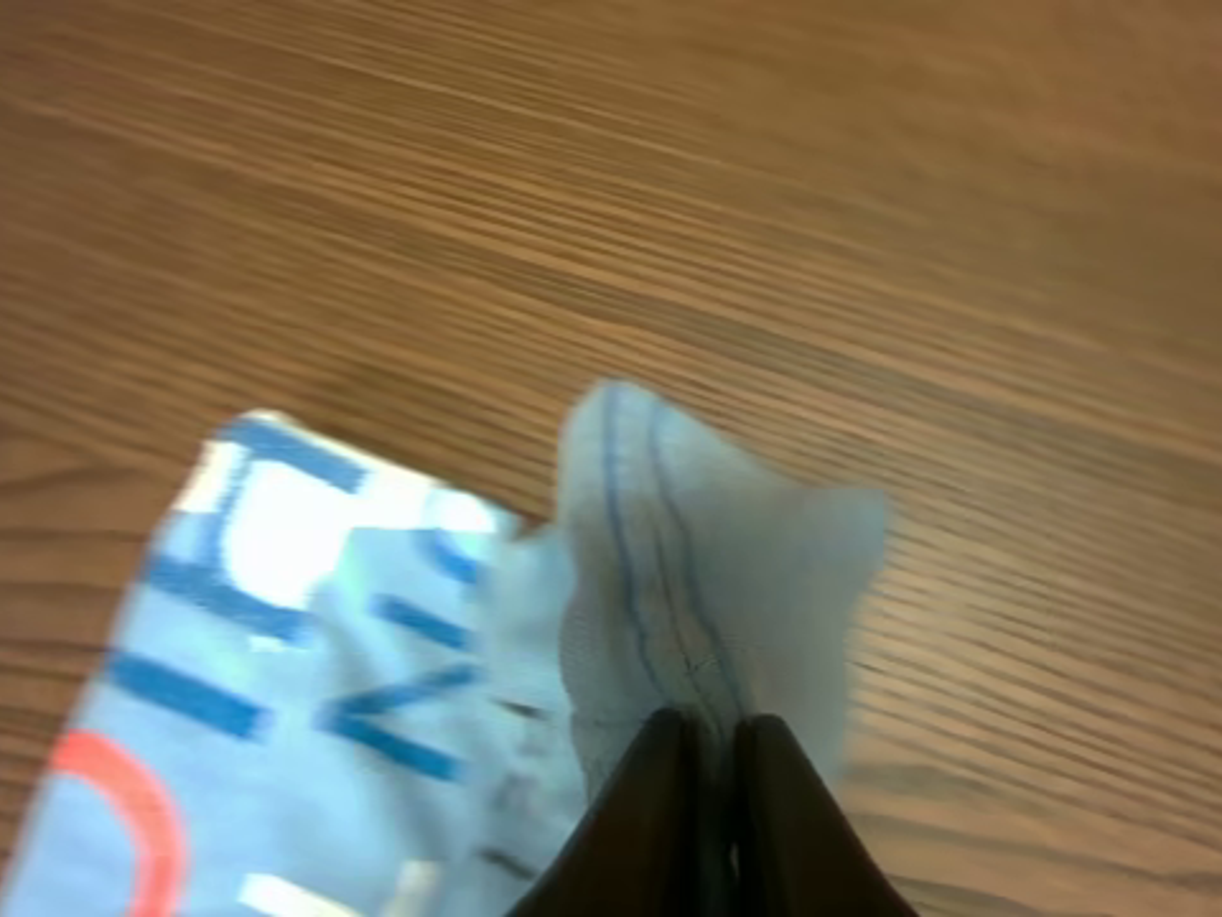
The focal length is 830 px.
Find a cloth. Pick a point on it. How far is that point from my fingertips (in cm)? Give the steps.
Where the fingertips would meet: at (711, 758), depth ≈ 9.5 cm
Cloth: at (390, 673), depth ≈ 17.4 cm
Ahead = object depth - fingertip depth = 17.4 - 9.5 = 7.9 cm
Right of the fingertips ≈ -6.8 cm
Down from the fingertips ≈ 1.2 cm
Distance = √(ahead² + right² + down²) = √(7.9² + (-6.8)² + 1.2²) = 10.5 cm
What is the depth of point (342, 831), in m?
0.161
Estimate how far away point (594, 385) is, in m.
0.220
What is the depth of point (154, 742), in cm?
17.0
